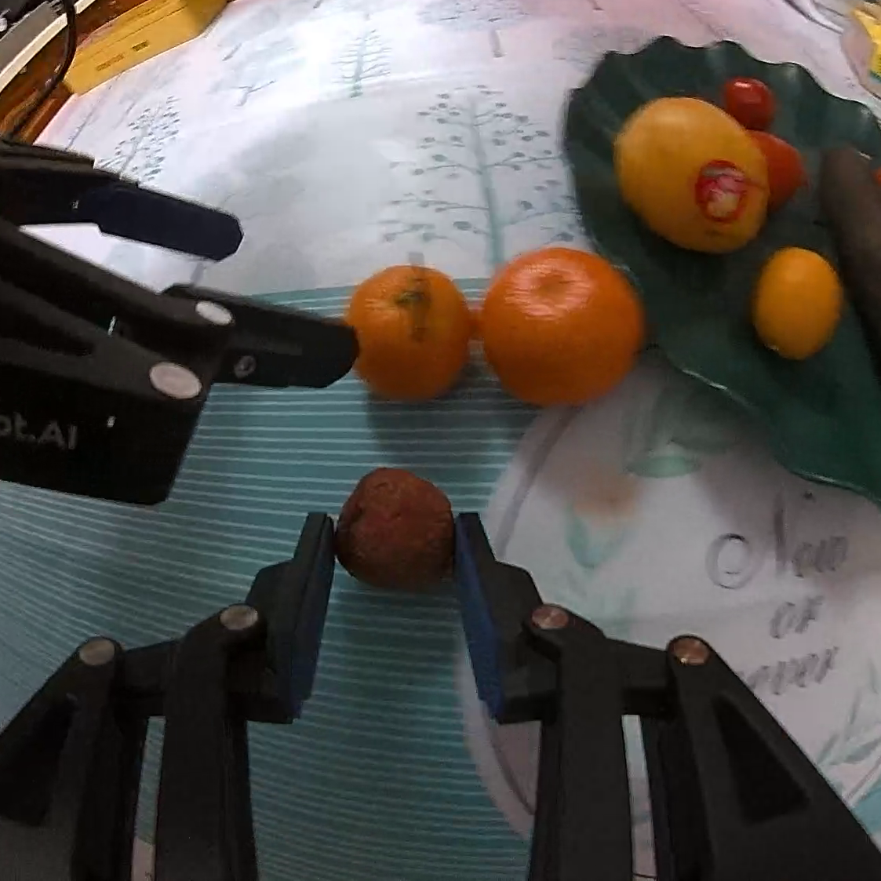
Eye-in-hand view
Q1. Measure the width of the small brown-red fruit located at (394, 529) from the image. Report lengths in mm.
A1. Just about 29 mm.

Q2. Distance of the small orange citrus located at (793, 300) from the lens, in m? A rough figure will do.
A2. Looks like 0.10 m.

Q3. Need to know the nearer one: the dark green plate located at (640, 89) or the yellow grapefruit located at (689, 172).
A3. The closer one is the yellow grapefruit.

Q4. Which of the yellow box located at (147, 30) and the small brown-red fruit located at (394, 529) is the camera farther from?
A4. The yellow box, by depth.

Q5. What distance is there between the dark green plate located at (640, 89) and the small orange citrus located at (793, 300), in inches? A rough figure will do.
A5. roughly 5 in

